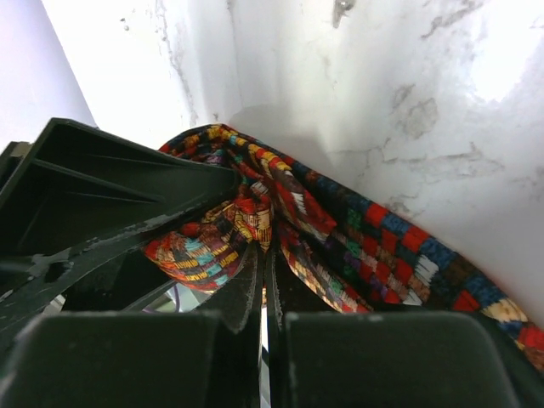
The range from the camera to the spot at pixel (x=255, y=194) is 5 inches.
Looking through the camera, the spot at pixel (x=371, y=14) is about 3 inches away.
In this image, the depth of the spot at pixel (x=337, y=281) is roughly 5 inches.
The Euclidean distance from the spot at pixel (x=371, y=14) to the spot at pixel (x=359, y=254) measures 3 inches.
